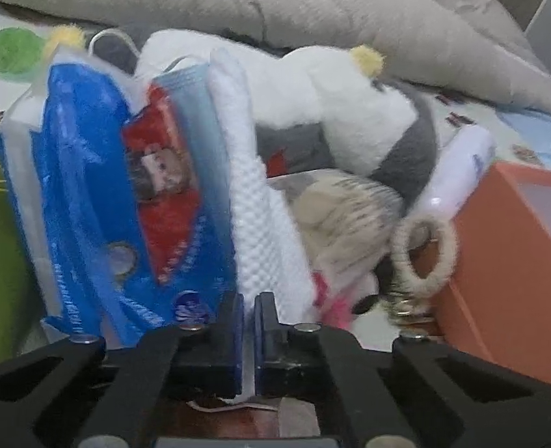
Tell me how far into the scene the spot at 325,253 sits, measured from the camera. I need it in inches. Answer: About 10.0 inches.
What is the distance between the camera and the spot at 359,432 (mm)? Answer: It's about 66 millimeters away.
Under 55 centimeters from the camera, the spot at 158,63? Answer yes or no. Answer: Yes
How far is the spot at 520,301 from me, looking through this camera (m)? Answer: Approximately 0.292 meters.
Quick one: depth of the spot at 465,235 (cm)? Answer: About 34.6 centimeters.
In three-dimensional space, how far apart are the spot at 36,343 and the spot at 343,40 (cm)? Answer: Estimated: 49.1 centimeters.
